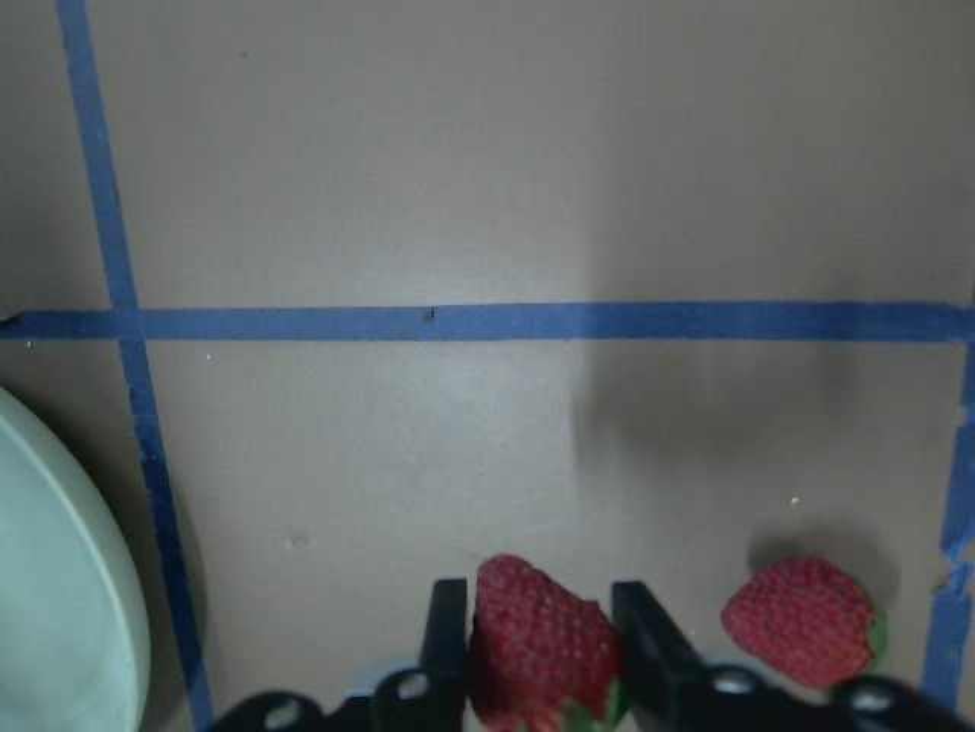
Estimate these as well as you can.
The approach-axis offset between the TCP and the plate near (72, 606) is 0.084 m.
Relative to the gripper, the strawberry near (803, 616) is on the right.
Looking down the gripper's axis, the fingertips are behind the strawberry near (803, 616) by 0.008 m.
The horizontal offset in the image from the tool tip to the plate is 0.161 m to the left.
